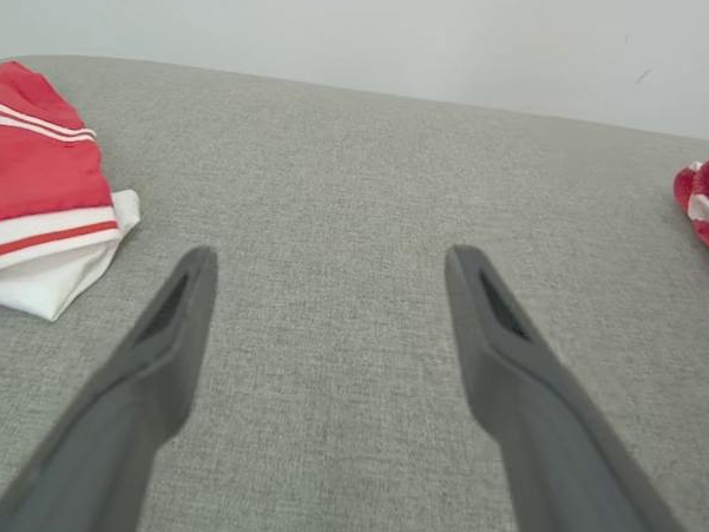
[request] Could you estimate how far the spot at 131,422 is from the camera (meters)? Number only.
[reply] 0.071
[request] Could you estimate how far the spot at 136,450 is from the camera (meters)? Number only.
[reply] 0.072
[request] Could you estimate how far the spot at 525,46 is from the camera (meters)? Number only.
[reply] 0.572
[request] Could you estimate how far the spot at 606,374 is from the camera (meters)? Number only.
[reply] 0.216
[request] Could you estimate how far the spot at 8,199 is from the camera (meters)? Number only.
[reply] 0.205
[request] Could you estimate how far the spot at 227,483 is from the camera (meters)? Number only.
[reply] 0.169
